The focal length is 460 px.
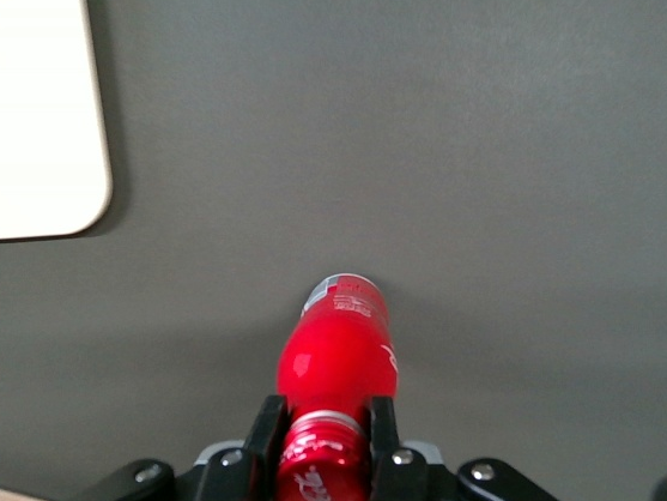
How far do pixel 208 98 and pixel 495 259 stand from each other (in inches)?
7.85

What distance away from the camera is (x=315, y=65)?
27.3 centimetres

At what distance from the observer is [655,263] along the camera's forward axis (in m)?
0.278

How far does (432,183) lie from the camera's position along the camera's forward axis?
0.279 metres

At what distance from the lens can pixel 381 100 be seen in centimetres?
27.3

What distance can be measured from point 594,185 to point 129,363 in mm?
319

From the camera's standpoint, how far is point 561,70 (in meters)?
0.263

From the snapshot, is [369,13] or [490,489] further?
[369,13]

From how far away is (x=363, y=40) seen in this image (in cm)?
26.9

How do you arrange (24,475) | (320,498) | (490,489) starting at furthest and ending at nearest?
1. (24,475)
2. (320,498)
3. (490,489)

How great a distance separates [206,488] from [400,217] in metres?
0.210

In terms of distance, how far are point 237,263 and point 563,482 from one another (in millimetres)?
262

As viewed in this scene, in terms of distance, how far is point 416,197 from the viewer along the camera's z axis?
28.0cm

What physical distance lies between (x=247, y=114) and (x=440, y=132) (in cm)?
11.6

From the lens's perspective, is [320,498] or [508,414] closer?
[320,498]

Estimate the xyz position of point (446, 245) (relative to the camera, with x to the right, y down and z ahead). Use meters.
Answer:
(0.070, -0.003, 0.283)

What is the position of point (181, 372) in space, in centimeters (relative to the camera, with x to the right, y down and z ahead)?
(-10.2, 8.2, 31.2)

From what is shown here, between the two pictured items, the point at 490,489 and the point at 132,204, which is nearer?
the point at 490,489

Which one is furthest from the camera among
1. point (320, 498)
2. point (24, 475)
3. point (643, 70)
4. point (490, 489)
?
point (24, 475)

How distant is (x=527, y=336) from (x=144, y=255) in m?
0.251

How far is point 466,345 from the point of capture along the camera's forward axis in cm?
29.3

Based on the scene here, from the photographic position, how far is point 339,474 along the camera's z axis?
0.380 ft

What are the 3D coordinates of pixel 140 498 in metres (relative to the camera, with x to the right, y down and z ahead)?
(-0.041, 0.053, 0.098)
